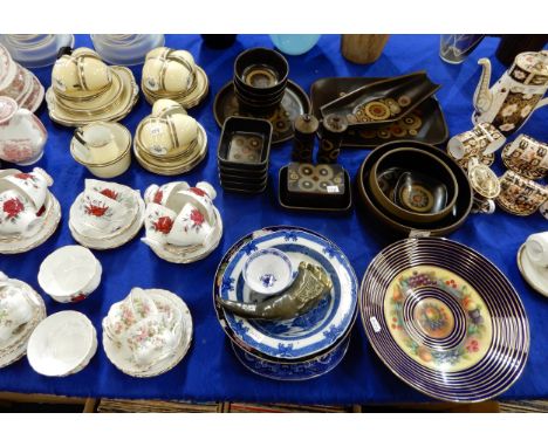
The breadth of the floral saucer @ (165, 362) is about 16 centimeters.
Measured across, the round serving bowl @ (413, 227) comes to 24 centimeters.
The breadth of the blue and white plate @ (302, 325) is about 26 centimeters.
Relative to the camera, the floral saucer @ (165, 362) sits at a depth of 100 centimeters.
